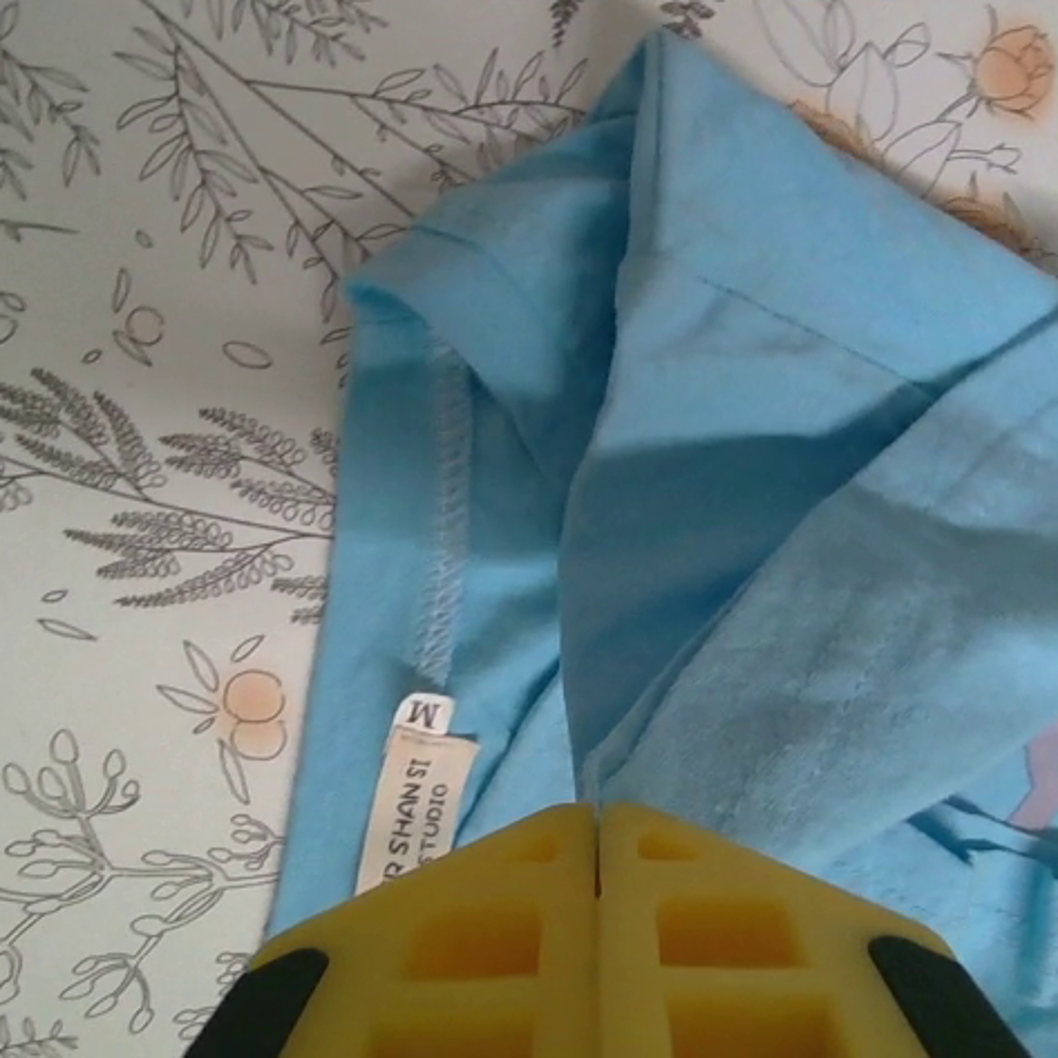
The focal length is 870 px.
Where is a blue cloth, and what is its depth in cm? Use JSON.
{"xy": [763, 502], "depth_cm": 15.4}
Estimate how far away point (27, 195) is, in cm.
13.7
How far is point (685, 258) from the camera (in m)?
0.145
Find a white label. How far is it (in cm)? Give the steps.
Position in the image: (426, 766)
Endpoints: (376, 789), (456, 809)
Apparent size = √((456 − 376)² + (809 − 789)²) = 82 px
Actual size ≈ 1.6 cm
Depth = focal length × actual size ÷ apparent size = 870 × 1.6 ÷ 82 = 17.0 cm
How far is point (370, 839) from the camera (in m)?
0.168
